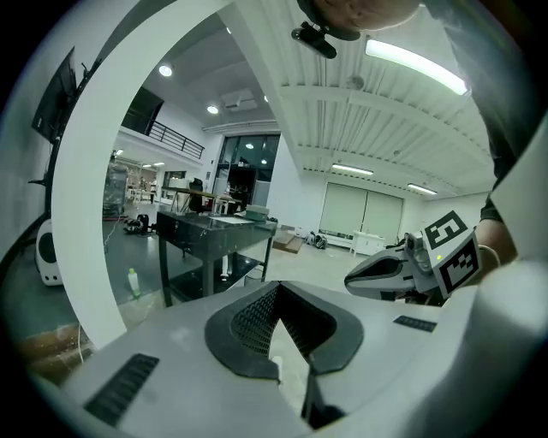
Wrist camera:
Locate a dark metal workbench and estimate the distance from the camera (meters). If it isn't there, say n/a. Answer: (214, 229), 0.55 m
